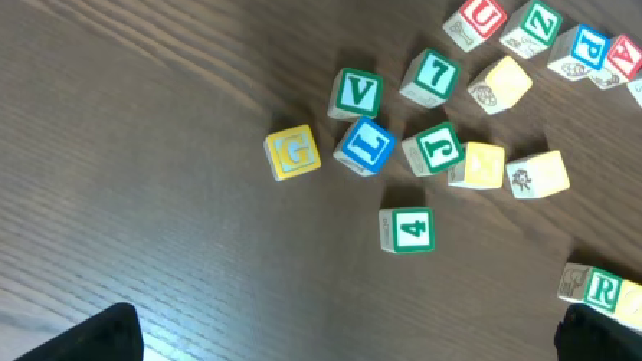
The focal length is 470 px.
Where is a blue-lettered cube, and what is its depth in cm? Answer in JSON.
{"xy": [363, 151], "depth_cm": 32.0}
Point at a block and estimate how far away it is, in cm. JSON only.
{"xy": [478, 19], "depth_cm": 35.0}
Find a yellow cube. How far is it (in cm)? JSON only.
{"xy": [501, 85], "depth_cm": 34.9}
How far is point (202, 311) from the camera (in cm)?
31.7
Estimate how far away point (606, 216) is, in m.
0.395
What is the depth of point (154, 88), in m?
0.323
